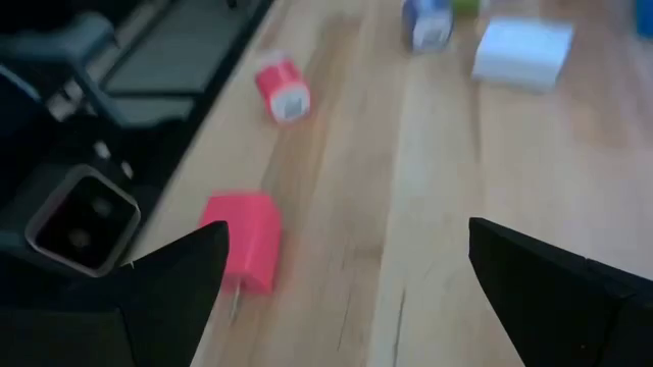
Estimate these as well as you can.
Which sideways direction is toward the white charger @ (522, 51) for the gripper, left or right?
right
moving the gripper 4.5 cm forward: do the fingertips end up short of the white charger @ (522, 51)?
Yes
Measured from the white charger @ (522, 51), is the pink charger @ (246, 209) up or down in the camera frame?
down
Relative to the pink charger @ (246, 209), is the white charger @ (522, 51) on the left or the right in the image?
right
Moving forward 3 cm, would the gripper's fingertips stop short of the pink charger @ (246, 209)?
Yes
